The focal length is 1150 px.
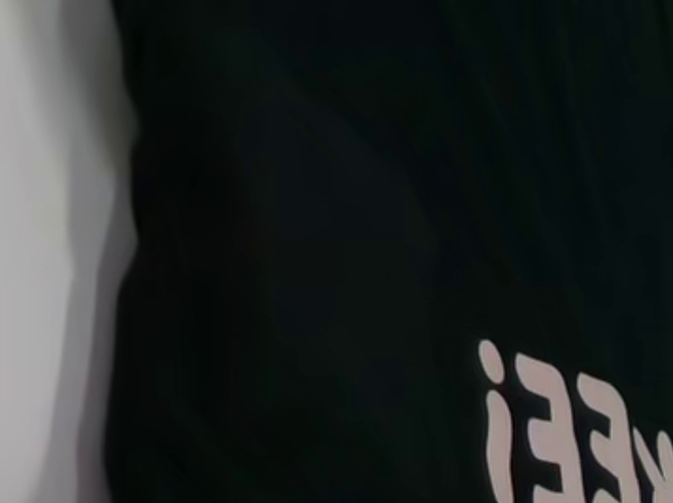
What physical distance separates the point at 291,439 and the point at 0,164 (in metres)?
0.080

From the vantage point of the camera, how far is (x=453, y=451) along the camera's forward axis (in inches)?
12.02

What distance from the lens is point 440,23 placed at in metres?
0.384

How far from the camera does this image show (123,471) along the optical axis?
21.1 cm

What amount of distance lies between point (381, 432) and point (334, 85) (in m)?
0.101

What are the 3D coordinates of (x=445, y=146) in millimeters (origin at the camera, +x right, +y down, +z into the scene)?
(34, -33, 360)

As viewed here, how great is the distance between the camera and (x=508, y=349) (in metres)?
0.354

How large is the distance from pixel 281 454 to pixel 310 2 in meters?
0.141

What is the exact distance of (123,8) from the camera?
249mm

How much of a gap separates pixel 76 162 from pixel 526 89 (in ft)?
0.762

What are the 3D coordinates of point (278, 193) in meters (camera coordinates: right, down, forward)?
(-0.012, -0.012, 0.236)

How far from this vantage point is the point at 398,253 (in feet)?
0.915

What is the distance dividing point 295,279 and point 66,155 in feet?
0.174

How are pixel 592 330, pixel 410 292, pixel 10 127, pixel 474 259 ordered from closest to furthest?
pixel 10 127 → pixel 410 292 → pixel 474 259 → pixel 592 330

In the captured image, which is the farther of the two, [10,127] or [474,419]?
[474,419]

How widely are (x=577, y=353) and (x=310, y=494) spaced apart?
0.178 m

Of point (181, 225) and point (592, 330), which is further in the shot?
point (592, 330)

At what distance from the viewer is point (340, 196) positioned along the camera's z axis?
25.9 cm

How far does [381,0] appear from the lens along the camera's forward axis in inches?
13.96

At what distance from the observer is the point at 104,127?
24.2 centimetres

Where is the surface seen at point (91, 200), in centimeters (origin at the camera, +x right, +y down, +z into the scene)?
(-5.0, -1.0, 23.2)

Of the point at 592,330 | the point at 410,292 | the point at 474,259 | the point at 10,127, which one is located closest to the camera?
the point at 10,127
